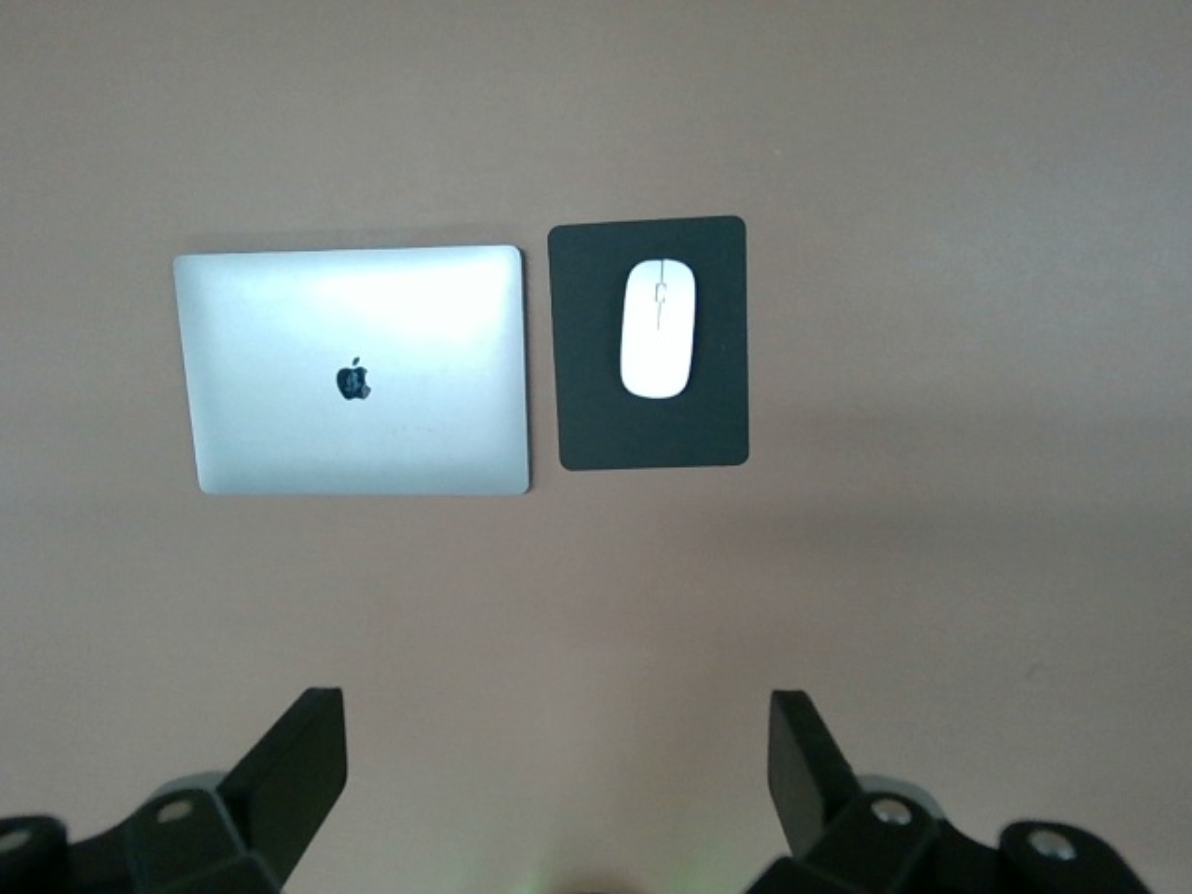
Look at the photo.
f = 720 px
1. If a slot were just wide enough for the silver laptop to pass through, could the white mouse pass through it too?
yes
2. Putting the white mouse into the spot the silver laptop currently occupies means moving it which way in the image, left or right?
left
3. Suppose someone pokes the silver laptop so it slides right in the picture; does it go away from the centre or toward the centre of the frame?
toward the centre
4. Is this statement true or false: the white mouse is larger than the silver laptop in real life?
false
